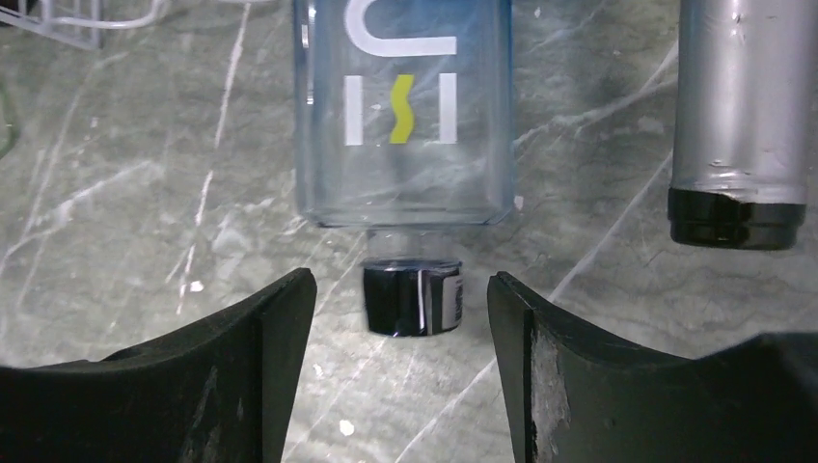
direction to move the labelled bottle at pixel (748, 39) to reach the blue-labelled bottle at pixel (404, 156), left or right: left
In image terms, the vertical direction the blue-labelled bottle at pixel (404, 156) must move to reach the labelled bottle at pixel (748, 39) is up.
